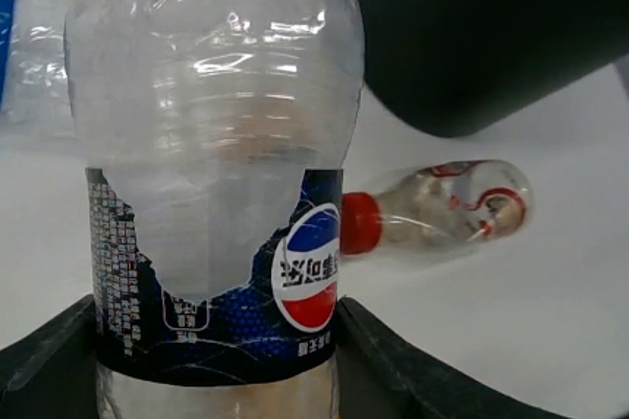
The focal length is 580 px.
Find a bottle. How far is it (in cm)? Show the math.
Pixel: (458, 204)
Endpoints: (426, 169), (443, 251)
Size in pixels = sqrt((443 - 426)^2 + (251 - 169)^2) = 84 px
Actual size: about 5.9 cm
Depth = focal length * actual size / size in pixels = 580 * 5.9 / 84 = 40.7 cm
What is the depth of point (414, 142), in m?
0.442
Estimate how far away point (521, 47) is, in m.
0.351
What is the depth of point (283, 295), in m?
0.102
